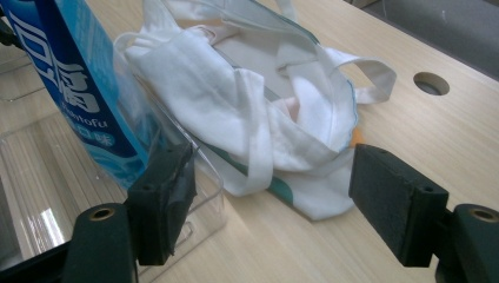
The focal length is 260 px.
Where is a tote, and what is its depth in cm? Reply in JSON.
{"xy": [241, 73], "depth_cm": 23.1}
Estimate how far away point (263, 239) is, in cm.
23.8
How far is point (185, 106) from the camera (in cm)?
23.7
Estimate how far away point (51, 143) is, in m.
0.30
